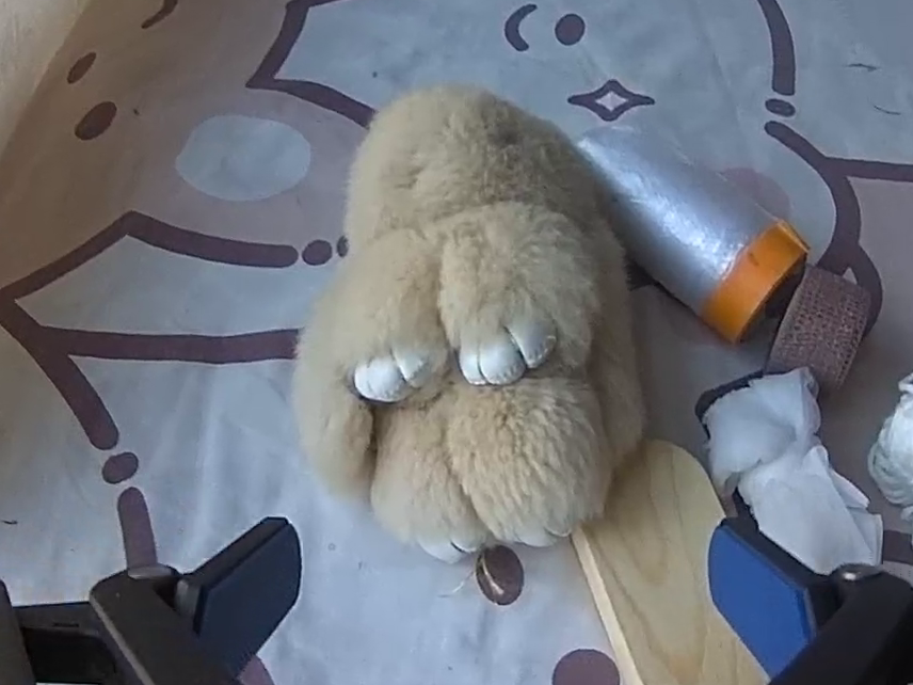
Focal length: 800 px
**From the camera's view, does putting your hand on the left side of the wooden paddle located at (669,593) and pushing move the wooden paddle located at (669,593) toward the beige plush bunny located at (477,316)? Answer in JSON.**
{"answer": "no"}

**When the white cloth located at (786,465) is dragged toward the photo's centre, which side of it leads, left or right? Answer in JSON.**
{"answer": "left"}

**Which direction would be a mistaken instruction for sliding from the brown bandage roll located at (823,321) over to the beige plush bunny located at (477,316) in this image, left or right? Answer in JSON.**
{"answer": "right"}

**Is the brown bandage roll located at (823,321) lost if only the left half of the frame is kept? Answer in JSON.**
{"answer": "yes"}

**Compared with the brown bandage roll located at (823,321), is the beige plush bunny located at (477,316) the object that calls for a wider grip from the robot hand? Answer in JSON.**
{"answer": "yes"}

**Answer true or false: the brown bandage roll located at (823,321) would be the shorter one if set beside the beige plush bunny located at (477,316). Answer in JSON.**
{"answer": "true"}

